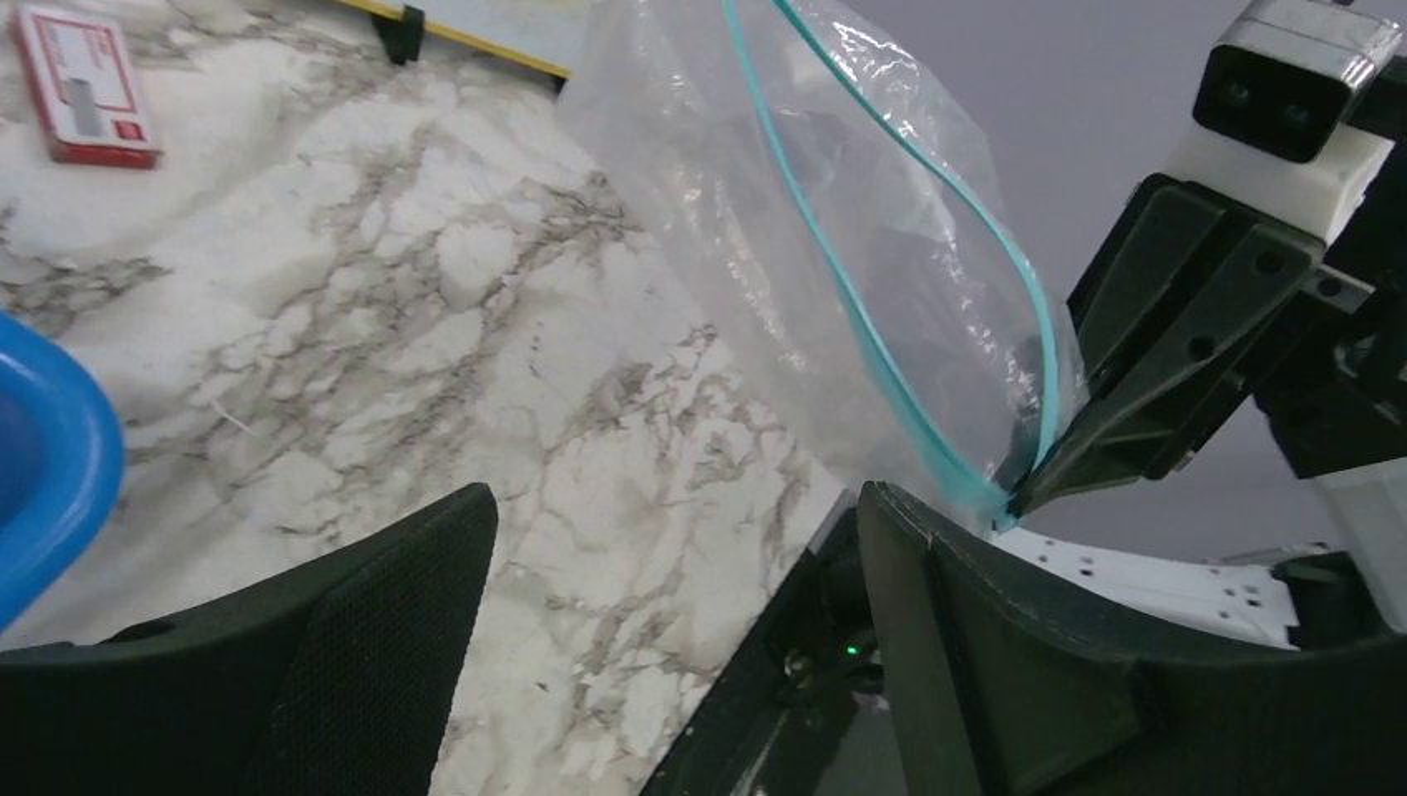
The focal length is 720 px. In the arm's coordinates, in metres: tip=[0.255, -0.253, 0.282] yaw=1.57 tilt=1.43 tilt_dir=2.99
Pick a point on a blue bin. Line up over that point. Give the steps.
Blue bin: pixel (60, 431)
Where the gripper would land: (258, 651)
Offset right in the picture: about -0.094 m
Offset up in the picture: about 0.033 m
Picture right, in the arm's axes = (cos(yaw), sin(yaw)) = (cos(1.57), sin(1.57)) = (0.001, 1.000)
Picture up, in the arm's axes = (-sin(yaw), cos(yaw)) = (-1.000, 0.001)
Move = offset right * picture right + offset up * picture up = -0.094 * (0.001, 1.000) + 0.033 * (-1.000, 0.001) = (-0.033, -0.094) m
New position = tip + move = (0.255, -0.253) + (-0.033, -0.094) = (0.222, -0.347) m
Length of the move = sqrt((-0.033)^2 + (-0.094)^2) = 0.100 m
Already lined up (within 0.02 m)? 0.100 >= 0.02, so no
